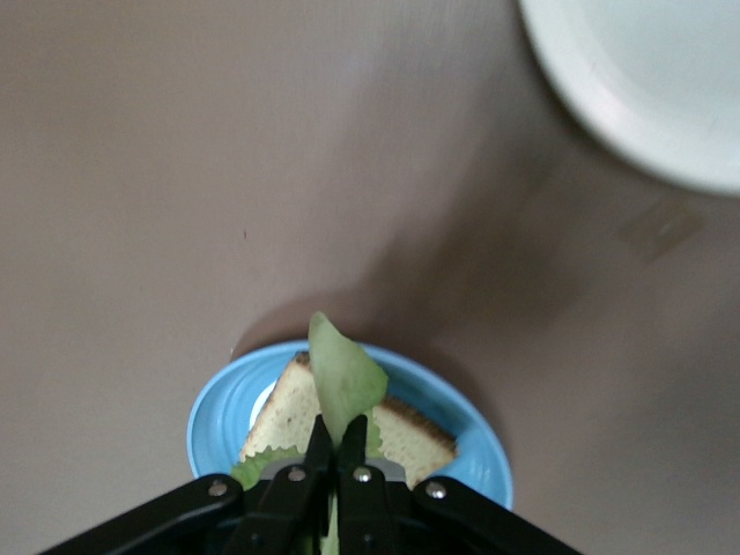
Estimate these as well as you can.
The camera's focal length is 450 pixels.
Operator: please estimate depth for the bread @ <290, 416>
Report lengths in inches.
Robot: The bread @ <290, 416> sits 9.9 inches from the camera.
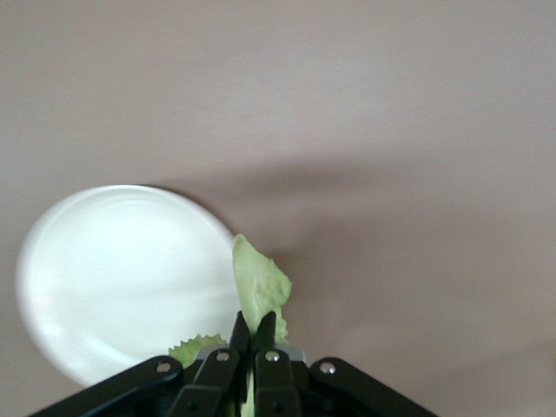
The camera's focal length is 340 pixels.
Operator: please estimate depth for the spot at pixel <506, 78>
Report lengths in inches.
Robot: The spot at pixel <506, 78> sits 10.3 inches from the camera.
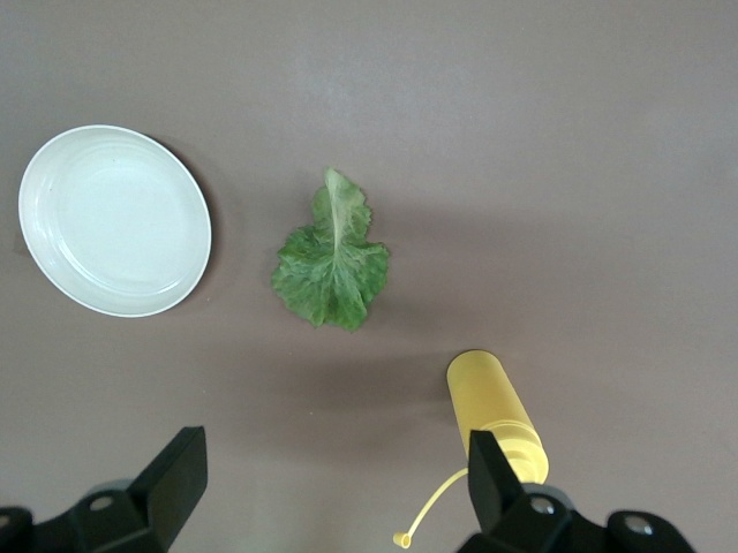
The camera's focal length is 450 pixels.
Operator: please estimate depth for the yellow bottle @ <498, 415>
Report lengths in inches.
Robot: The yellow bottle @ <498, 415> sits 14.8 inches from the camera.
